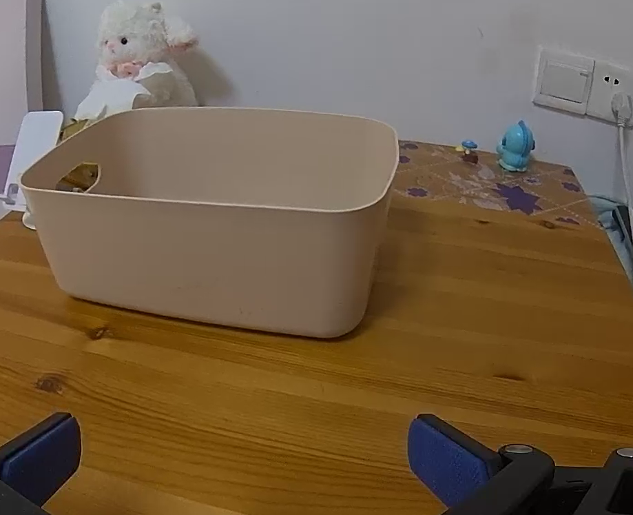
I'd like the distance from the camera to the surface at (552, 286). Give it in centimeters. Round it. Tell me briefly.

The camera sees the surface at (552, 286) at a depth of 46 centimeters.

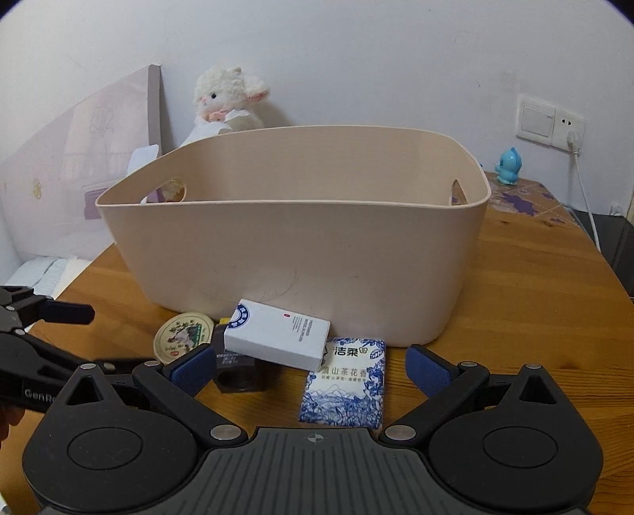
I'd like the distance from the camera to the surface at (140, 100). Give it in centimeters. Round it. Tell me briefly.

The camera sees the surface at (140, 100) at a depth of 51 centimeters.

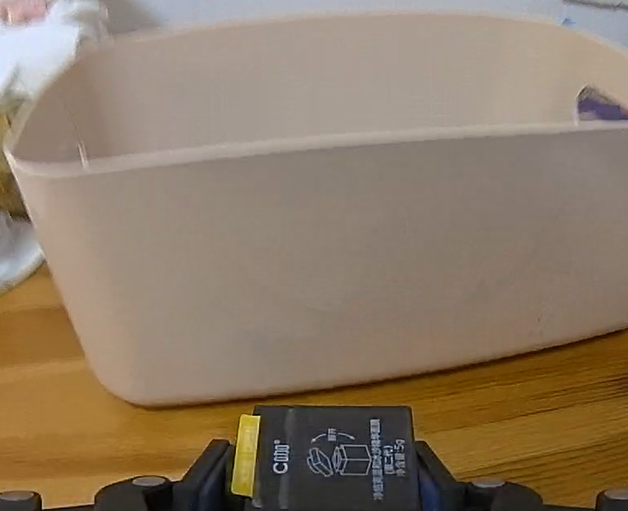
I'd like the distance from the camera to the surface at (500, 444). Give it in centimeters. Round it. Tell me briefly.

The camera sees the surface at (500, 444) at a depth of 23 centimeters.

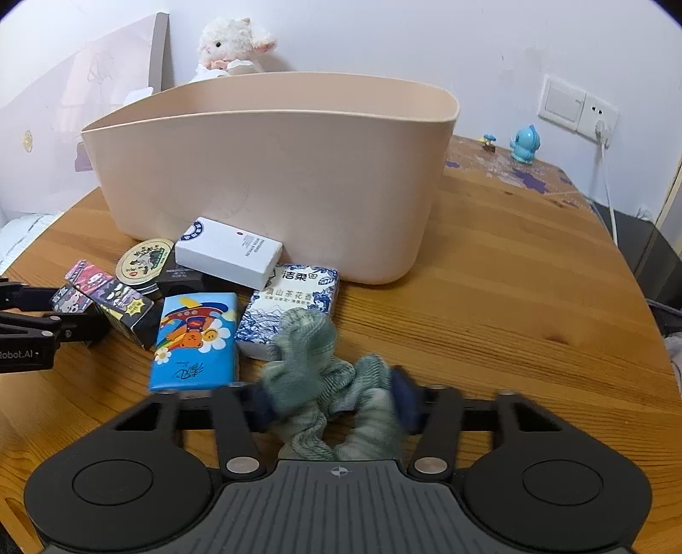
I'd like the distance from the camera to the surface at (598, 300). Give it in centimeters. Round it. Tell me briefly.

The camera sees the surface at (598, 300) at a depth of 22 centimeters.

